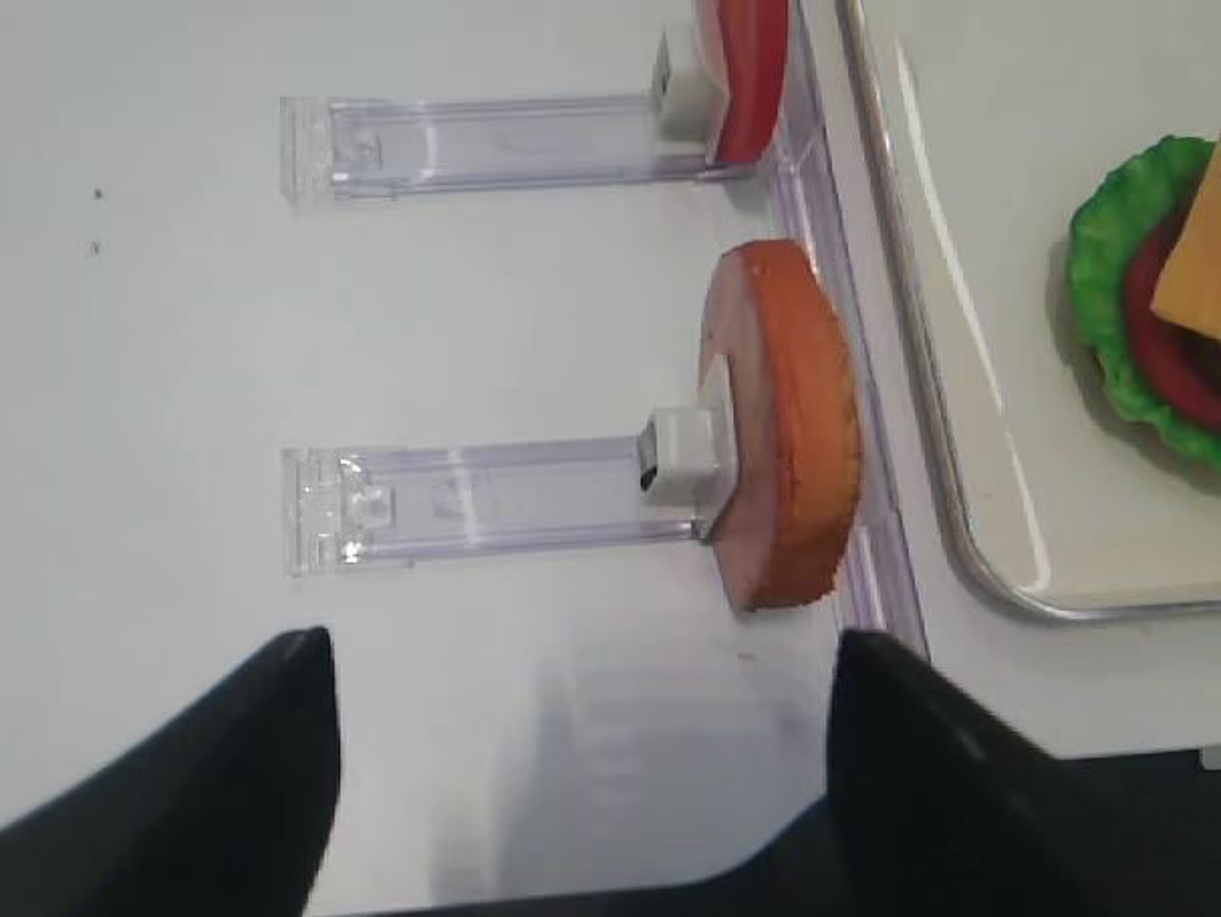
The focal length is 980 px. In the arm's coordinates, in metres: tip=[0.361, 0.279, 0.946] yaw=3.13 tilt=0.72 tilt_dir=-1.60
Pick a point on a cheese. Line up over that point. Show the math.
Cheese: pixel (1187, 297)
Spot straight below the gripper: (570, 739)
Gap right in the image ~ 0.176 m
Gap up in the image ~ 0.117 m
Image right, in the arm's axes = (cos(yaw), sin(yaw)) = (cos(3.13), sin(3.13)) = (-1.000, 0.012)
Image up, in the arm's axes = (-sin(yaw), cos(yaw)) = (-0.012, -1.000)
Move = gap right * image right + gap up * image up = 0.176 * (-1.000, 0.012) + 0.117 * (-0.012, -1.000) = (-0.177, -0.115) m
New position = tip + move = (0.361, 0.279) + (-0.177, -0.115) = (0.184, 0.164) m
Distance to move = sqrt((-0.177)**2 + (-0.115)**2) = 0.211 m
Lined up before moving (within 0.02 m)? 0.211 >= 0.02, so no
